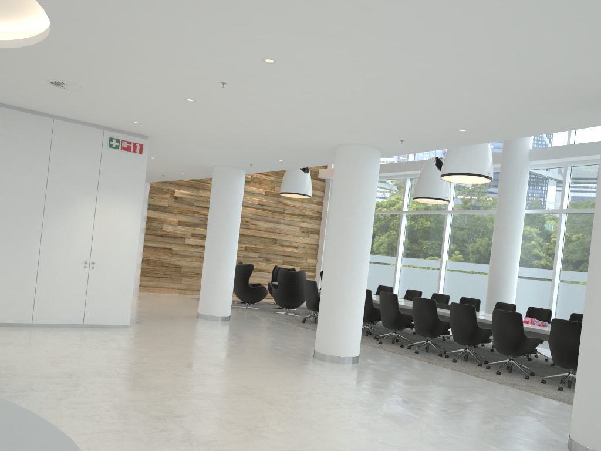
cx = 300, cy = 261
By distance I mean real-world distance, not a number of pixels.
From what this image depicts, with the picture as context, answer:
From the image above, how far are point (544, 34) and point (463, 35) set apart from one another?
0.53m

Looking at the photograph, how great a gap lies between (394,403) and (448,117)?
3116 mm

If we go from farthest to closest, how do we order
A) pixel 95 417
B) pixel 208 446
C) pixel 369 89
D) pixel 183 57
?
pixel 369 89
pixel 183 57
pixel 95 417
pixel 208 446

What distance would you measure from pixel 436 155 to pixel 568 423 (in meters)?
10.8

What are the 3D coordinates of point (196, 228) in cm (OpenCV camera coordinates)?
(-311, -100, 1555)

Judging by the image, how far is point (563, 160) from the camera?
1186cm

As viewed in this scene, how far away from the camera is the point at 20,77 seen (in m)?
5.87

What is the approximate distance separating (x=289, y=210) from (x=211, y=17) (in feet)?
44.4

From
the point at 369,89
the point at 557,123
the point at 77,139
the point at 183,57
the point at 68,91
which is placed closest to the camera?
the point at 183,57

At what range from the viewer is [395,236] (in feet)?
52.6

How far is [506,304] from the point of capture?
10.6 metres

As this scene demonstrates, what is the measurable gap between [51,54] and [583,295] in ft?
36.8

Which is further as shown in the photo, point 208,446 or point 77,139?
point 77,139

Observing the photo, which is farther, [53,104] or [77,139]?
[77,139]

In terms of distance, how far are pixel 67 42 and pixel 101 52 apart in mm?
288

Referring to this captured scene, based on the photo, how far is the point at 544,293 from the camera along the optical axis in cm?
1229

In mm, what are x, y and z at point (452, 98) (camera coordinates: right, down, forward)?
(1469, -1573, 5019)

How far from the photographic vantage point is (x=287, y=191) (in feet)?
44.9

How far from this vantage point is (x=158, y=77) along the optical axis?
5.36m

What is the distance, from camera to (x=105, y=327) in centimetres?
819

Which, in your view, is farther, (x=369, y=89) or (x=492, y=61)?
(x=369, y=89)

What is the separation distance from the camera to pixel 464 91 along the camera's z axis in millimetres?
4810

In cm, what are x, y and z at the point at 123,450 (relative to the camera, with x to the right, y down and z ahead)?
(-118, 126, 348)
